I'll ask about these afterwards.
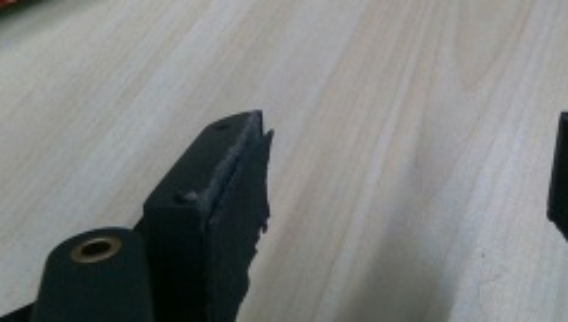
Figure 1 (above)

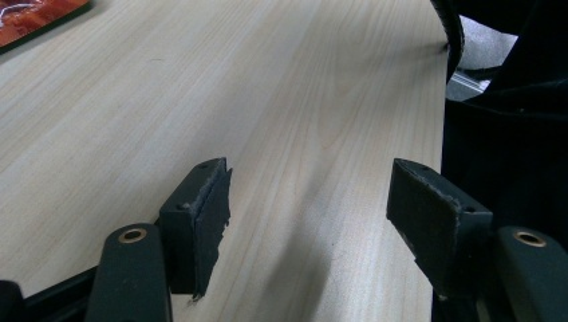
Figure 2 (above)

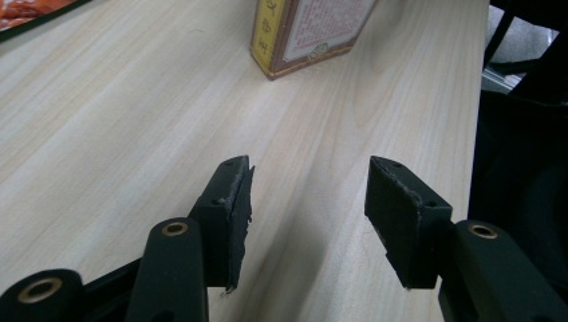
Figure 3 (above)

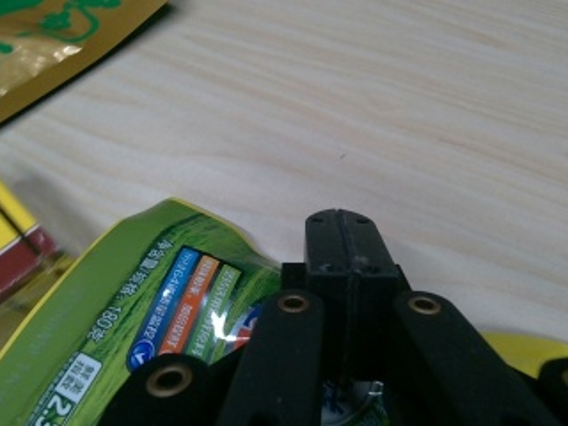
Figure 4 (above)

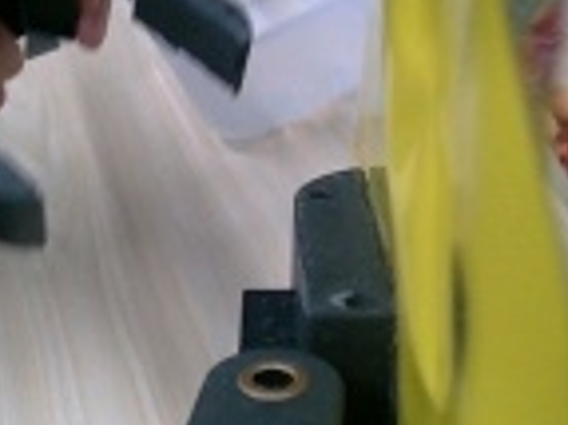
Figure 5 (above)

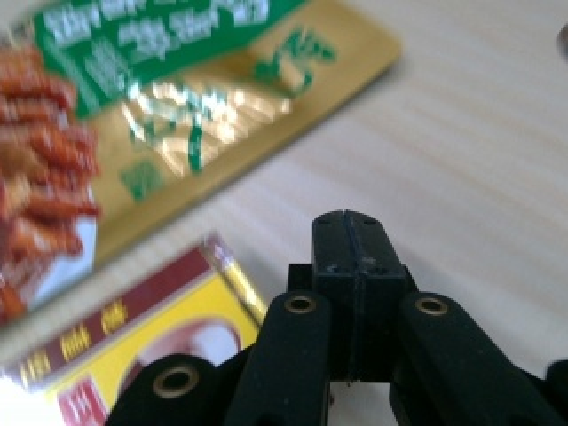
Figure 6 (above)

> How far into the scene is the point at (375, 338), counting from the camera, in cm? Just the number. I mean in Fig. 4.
7.5
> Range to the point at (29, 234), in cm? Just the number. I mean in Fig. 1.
12.6
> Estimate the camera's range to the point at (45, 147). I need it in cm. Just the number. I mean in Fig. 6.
15.8
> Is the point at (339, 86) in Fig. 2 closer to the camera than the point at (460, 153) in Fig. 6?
No.
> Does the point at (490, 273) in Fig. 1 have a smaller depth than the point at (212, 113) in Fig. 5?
Yes.
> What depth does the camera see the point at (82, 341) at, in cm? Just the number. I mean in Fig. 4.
9.7
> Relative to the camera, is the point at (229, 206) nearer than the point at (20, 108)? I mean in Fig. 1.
Yes.
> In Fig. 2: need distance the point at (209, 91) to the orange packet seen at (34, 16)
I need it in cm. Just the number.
9.7
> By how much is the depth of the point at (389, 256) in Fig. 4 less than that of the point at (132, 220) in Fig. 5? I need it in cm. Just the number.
28.2
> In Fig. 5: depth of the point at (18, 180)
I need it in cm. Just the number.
18.6
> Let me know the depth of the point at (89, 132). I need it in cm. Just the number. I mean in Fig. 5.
42.5
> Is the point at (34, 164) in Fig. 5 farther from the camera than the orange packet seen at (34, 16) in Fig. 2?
Yes.
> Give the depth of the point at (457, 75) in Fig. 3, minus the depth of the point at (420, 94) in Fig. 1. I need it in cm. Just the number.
4.5
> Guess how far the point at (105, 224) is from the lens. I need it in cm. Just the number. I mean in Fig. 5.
36.5
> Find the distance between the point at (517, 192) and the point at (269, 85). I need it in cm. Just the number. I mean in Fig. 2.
20.6
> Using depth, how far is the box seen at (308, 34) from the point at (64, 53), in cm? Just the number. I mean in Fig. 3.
11.9
